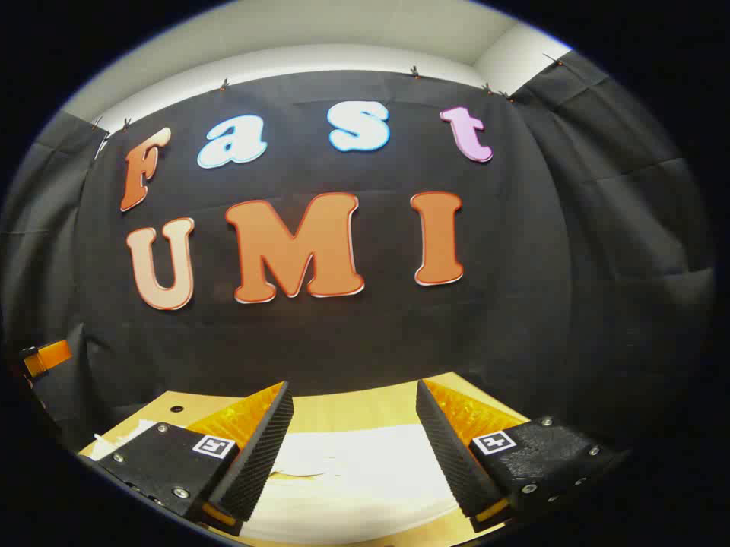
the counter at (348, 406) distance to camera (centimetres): 60.0
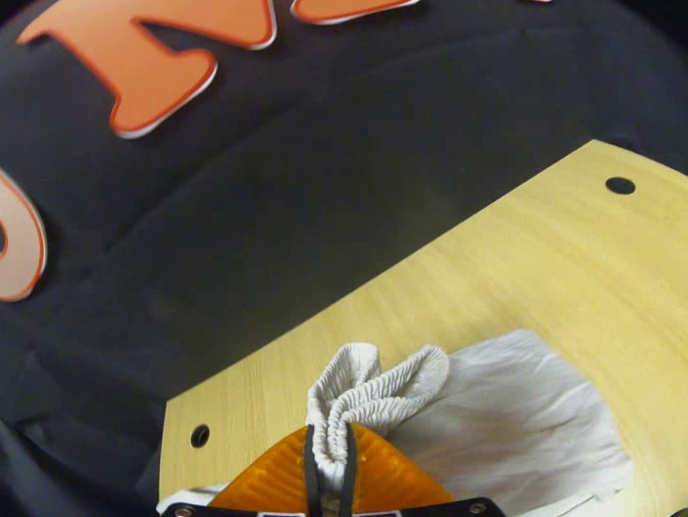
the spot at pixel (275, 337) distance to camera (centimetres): 46.2
